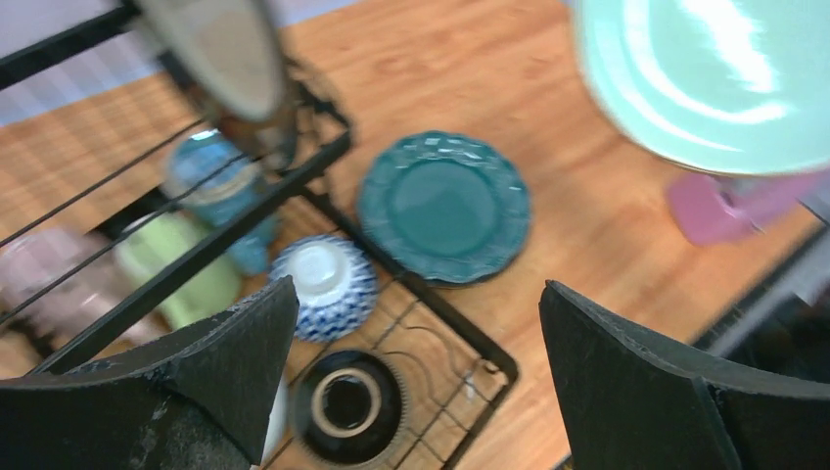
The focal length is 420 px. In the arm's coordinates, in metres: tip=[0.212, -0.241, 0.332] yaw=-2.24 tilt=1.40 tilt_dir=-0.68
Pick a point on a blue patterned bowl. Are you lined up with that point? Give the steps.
Blue patterned bowl: at (327, 264)
Spot straight below the gripper: (397, 398)
Gap right in the picture ≈ -0.072 m
Gap up in the picture ≈ 0.117 m
Picture right, in the arm's axes = (cos(yaw), sin(yaw)) = (cos(-2.24), sin(-2.24)) = (-0.620, -0.784)
Picture up, in the arm's axes = (-sin(yaw), cos(yaw)) = (0.784, -0.620)
Move = gap right × picture right + gap up × picture up = -0.072 × (-0.620, -0.784) + 0.117 × (0.784, -0.620) = (0.136, -0.016) m
New position = tip + move = (0.212, -0.241) + (0.136, -0.016) = (0.348, -0.257) m
Distance to move = √(0.136² + (-0.016)²) = 0.137 m
Lined up (within 0.02 m)? 0.137 ≥ 0.02, so no
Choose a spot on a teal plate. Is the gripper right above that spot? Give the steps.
Teal plate: at (441, 200)
Spot straight below the gripper: (397, 398)
Gap right in the picture ≈ 0.046 m
Gap up in the picture ≈ 0.239 m
Picture right, in the arm's axes = (cos(yaw), sin(yaw)) = (cos(-2.24), sin(-2.24)) = (-0.620, -0.784)
Picture up, in the arm's axes = (-sin(yaw), cos(yaw)) = (0.784, -0.620)
Move = gap right × picture right + gap up × picture up = 0.046 × (-0.620, -0.784) + 0.239 × (0.784, -0.620) = (0.159, -0.184) m
New position = tip + move = (0.212, -0.241) + (0.159, -0.184) = (0.371, -0.425) m
Distance to move = √(0.159² + (-0.184)²) = 0.243 m
Lined up (within 0.02 m)? 0.243 ≥ 0.02, so no
